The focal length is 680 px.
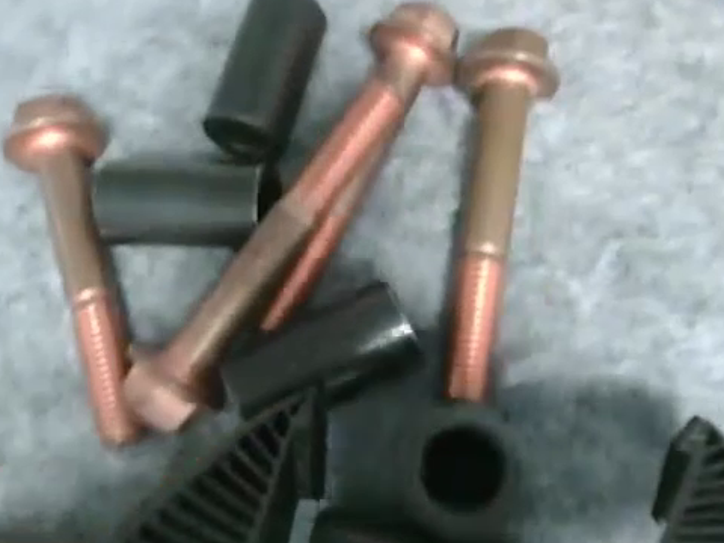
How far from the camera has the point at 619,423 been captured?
0.398 feet

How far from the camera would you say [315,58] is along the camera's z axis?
0.497ft

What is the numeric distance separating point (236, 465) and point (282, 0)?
0.095m

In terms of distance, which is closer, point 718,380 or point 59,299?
point 718,380

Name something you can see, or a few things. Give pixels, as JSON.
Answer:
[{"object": "sleeve", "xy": [460, 471]}]

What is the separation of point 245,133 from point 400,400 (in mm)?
62

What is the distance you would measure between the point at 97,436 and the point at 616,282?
104 mm

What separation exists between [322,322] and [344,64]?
0.063 metres

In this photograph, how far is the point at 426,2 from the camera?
15.5 cm

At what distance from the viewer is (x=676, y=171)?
0.445ft

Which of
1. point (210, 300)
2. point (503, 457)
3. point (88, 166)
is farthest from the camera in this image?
point (88, 166)

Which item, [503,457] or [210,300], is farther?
[210,300]

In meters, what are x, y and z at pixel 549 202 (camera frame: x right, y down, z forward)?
(0.038, -0.014, 0.137)

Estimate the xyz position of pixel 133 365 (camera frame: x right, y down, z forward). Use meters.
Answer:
(-0.044, 0.018, 0.132)

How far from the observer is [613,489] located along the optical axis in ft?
0.386

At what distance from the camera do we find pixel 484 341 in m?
0.124

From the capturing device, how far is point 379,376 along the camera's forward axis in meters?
0.124

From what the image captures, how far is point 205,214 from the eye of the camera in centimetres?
13.3
